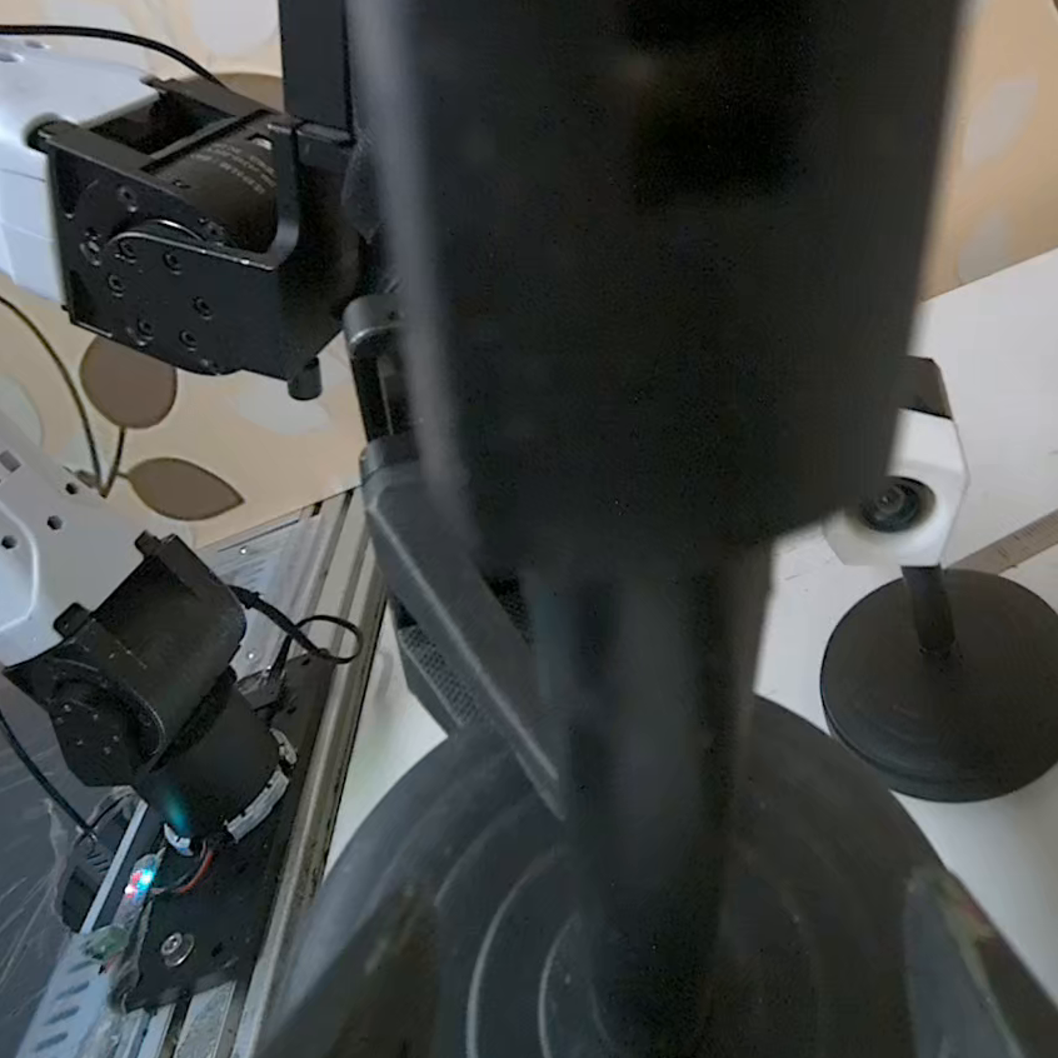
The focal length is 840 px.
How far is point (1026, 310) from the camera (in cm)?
61.1
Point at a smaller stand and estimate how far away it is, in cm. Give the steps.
Location: (951, 665)
Opposite edges: (864, 598), (1047, 769)
Apparent size = √((1047 − 864)² + (769 − 598)²) = 250 px
Physical size ≈ 10.8 cm
Distance = focal length × physical size / apparent size = 840 × 10.8 / 250 = 36.3 cm
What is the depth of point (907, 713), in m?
0.36
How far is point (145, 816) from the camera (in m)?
0.45
